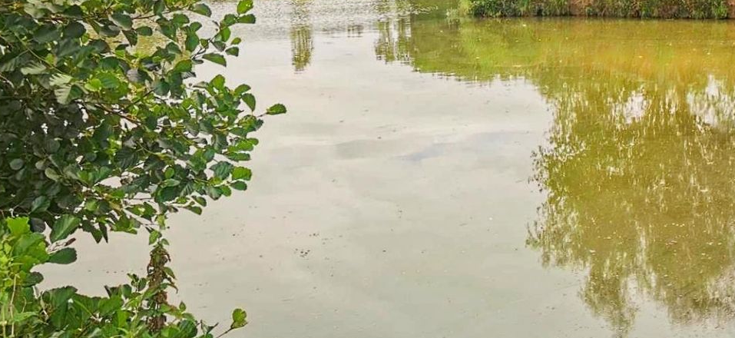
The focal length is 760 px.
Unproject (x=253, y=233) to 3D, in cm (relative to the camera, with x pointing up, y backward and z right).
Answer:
(-32, -389, -55)

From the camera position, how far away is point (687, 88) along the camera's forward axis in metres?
6.34

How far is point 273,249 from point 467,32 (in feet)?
25.7

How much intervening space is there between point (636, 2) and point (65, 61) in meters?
10.9

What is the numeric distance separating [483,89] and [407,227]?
11.1ft

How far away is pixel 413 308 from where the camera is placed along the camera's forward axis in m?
3.00

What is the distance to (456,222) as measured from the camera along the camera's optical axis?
3817 mm

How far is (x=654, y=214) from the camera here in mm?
3654

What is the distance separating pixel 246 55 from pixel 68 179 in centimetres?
823

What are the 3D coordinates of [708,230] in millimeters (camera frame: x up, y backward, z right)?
(-289, -3417, 1586)

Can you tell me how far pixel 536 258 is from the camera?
3.34m

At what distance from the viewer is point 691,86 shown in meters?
6.41

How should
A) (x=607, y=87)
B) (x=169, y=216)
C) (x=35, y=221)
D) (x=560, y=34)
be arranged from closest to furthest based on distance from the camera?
1. (x=35, y=221)
2. (x=169, y=216)
3. (x=607, y=87)
4. (x=560, y=34)

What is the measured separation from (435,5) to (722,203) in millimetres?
12560

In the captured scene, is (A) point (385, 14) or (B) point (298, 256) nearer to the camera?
(B) point (298, 256)

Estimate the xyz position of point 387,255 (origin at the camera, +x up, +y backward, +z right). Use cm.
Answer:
(-39, -351, 10)

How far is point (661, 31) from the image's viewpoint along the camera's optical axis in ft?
31.8

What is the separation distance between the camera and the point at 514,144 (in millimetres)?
5066

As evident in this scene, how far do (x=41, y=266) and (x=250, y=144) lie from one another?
2.12 meters

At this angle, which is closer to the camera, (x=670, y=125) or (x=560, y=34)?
(x=670, y=125)

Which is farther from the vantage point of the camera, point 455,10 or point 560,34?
point 455,10

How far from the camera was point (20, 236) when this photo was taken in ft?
3.83

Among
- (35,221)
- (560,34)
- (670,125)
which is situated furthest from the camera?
(560,34)
